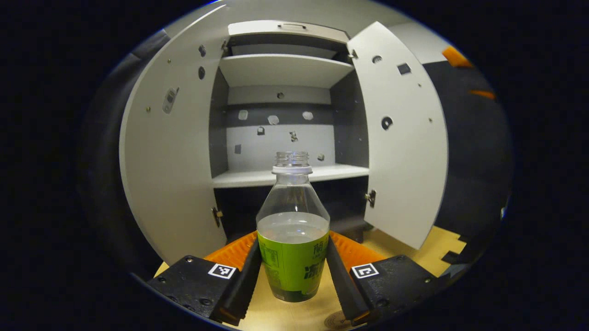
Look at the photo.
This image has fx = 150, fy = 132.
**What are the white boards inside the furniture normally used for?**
They are shelves for storing things on.

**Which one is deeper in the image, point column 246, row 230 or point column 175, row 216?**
point column 246, row 230

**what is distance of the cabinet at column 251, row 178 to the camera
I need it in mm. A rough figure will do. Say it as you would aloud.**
three hundred ninety-seven millimetres

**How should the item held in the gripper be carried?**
Keep it upright and don't squeeze hard

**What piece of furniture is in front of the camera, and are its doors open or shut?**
A cabinet with open doors

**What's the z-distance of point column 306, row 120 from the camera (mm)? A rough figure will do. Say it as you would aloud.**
six hundred thirty-three millimetres

